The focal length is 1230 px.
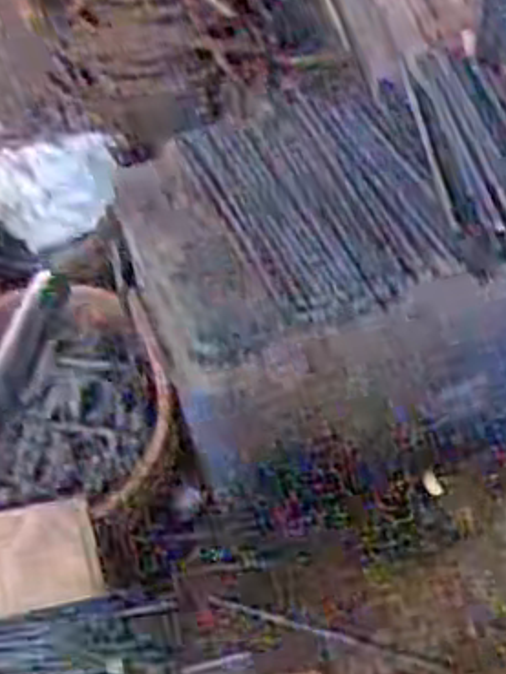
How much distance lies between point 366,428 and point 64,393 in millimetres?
379

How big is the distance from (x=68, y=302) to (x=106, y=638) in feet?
1.35

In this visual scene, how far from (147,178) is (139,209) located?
1.74 inches

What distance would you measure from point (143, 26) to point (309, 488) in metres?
1.04

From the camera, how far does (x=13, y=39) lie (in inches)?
105.62

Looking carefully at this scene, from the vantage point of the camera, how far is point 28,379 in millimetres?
1501

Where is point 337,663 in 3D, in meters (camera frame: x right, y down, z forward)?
(0.098, 0.383, 1.409)

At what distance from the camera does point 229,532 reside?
1.41 m

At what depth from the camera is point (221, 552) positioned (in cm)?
140.2

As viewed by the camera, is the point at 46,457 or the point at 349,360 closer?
the point at 349,360

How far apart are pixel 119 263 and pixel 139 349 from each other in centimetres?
13.7

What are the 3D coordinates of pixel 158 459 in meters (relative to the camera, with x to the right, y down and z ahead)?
(-0.112, 0.145, 1.450)

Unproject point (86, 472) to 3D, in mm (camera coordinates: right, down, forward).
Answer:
(-200, 163, 1481)

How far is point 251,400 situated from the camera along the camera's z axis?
53.60 inches

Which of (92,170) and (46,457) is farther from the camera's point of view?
(92,170)

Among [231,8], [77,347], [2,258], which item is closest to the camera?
[77,347]

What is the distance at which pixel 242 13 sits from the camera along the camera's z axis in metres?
2.13

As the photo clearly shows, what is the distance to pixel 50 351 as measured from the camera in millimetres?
1502

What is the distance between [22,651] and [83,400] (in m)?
0.31

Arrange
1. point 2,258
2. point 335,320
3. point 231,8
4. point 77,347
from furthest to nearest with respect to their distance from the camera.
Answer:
1. point 231,8
2. point 2,258
3. point 77,347
4. point 335,320

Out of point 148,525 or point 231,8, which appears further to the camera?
point 231,8

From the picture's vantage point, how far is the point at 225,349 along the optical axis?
132.6 centimetres

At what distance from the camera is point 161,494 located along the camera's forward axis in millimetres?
1447
